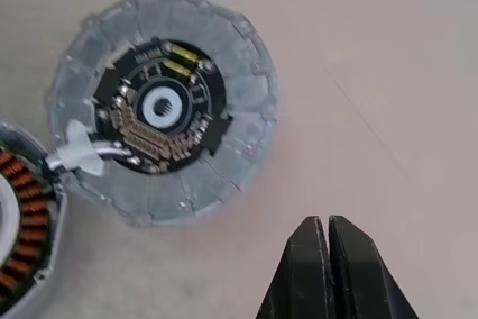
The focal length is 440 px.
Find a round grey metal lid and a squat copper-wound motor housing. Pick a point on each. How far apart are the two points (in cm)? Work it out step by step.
Round grey metal lid: at (166, 75), depth ≈ 16.9 cm
Squat copper-wound motor housing: at (162, 98), depth ≈ 16.7 cm
Gap across the image ≈ 0.9 cm
Depth gap = 16.9 - 16.7 = 0.2 cm
Total distance = sqrt(gap across the image^2 + depth gap^2) = sqrt(0.9^2 + 0.2^2) = 0.9 cm
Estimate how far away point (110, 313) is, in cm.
18.0
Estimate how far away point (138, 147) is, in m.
0.166
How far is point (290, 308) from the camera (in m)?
0.070
